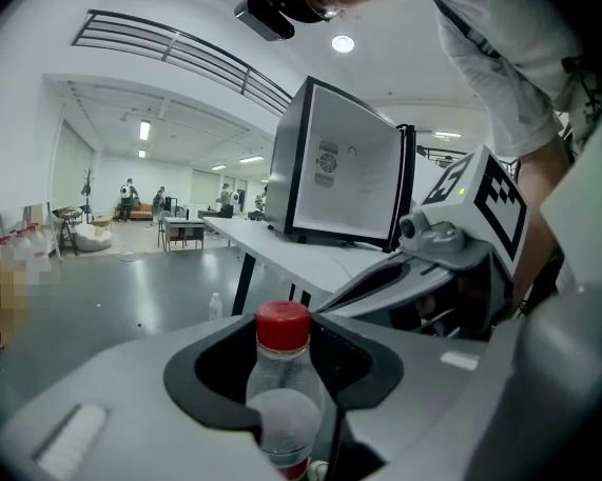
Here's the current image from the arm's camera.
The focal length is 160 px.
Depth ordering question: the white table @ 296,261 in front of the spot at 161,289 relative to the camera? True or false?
true
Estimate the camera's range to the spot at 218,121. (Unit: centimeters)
The camera is 256.7 centimeters from the spot at 218,121.
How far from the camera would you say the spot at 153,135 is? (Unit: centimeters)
265.1 centimeters.
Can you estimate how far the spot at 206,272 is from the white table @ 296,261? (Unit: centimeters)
Best guess: 182.8 centimeters.
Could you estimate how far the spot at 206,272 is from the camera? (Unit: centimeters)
About 168.4 centimeters from the camera.
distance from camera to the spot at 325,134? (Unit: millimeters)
Somewhere near 591 millimeters.
